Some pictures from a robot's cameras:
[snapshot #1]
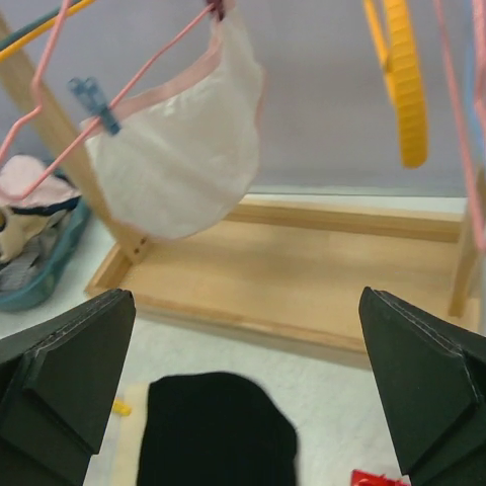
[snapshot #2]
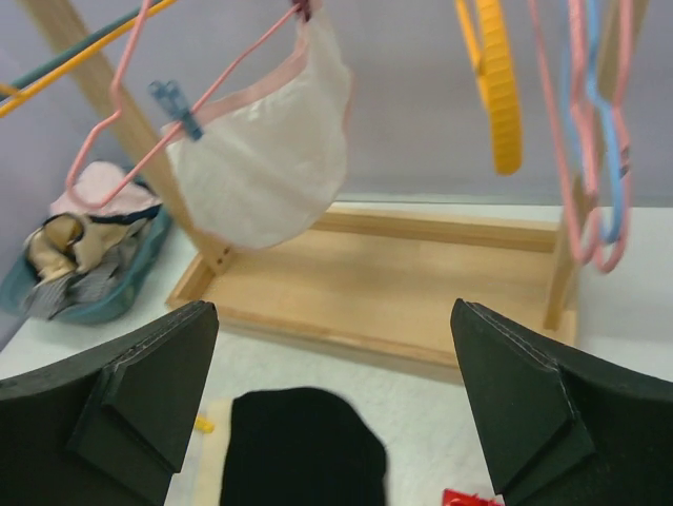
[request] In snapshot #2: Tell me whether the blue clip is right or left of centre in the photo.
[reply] left
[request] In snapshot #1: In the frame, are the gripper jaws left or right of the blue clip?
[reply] right
